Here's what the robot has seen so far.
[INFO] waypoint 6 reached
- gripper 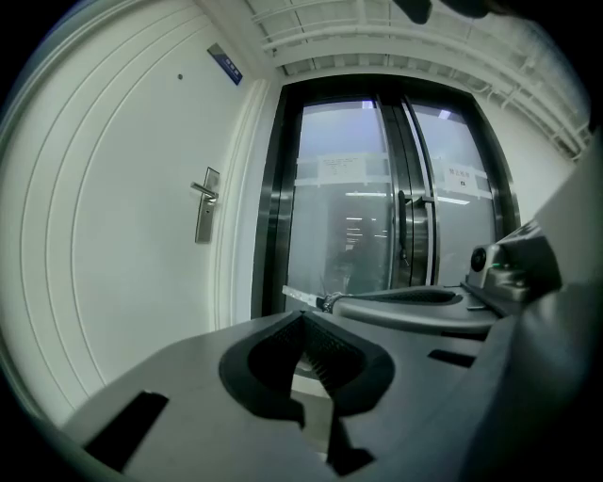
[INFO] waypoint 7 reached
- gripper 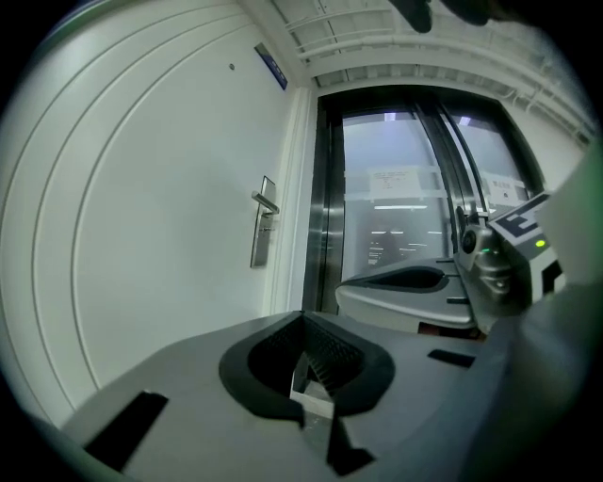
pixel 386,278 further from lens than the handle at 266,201 no
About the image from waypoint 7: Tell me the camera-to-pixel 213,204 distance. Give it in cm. roughly 31.3 cm
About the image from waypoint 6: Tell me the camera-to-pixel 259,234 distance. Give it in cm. roughly 84.2 cm
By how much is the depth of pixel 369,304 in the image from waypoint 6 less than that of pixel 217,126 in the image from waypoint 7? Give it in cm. 20.9 cm
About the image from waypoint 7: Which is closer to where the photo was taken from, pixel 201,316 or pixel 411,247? pixel 201,316
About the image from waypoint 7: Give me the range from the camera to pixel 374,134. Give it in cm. roughly 84.2 cm
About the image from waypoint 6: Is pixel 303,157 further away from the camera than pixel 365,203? yes
